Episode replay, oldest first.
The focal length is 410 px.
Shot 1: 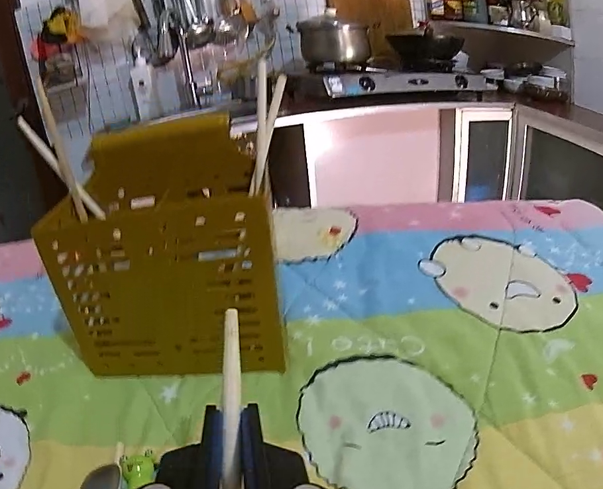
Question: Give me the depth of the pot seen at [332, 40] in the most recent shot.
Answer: 122.7 cm

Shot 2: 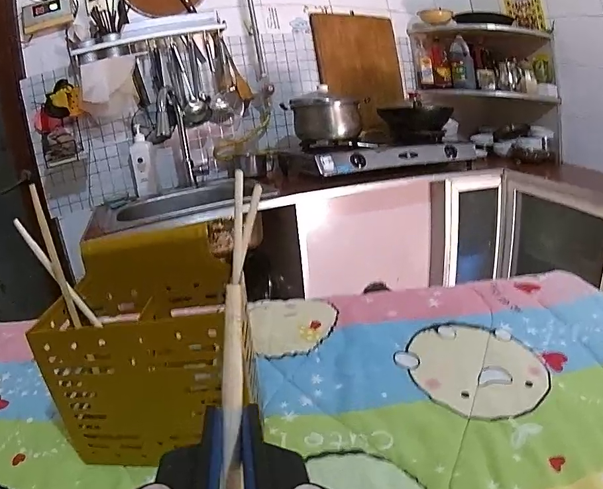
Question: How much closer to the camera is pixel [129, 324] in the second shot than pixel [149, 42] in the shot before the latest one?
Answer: 107.1 cm

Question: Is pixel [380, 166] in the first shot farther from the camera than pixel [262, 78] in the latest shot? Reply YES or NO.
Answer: NO

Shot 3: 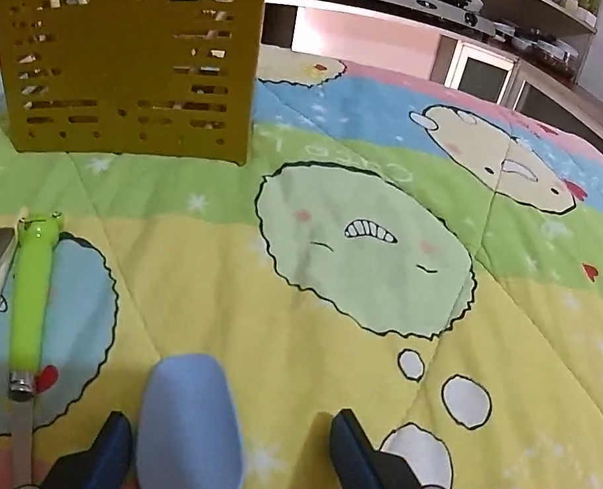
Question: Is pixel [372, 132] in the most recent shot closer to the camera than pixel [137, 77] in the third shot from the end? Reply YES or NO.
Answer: YES

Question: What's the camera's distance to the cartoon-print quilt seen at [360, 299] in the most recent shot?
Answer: 16.3 cm

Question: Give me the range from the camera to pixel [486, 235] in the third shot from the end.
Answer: 40.4 cm

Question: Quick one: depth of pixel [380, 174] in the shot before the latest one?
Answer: 130.5 cm

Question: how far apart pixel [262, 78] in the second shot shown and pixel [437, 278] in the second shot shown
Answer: 102.8 cm

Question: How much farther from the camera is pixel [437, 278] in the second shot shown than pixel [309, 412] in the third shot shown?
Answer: 140.2 cm

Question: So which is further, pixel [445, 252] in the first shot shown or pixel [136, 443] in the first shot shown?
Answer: pixel [445, 252] in the first shot shown

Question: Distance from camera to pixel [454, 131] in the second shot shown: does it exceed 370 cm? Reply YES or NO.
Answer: NO

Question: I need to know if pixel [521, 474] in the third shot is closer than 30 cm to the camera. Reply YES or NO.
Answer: YES

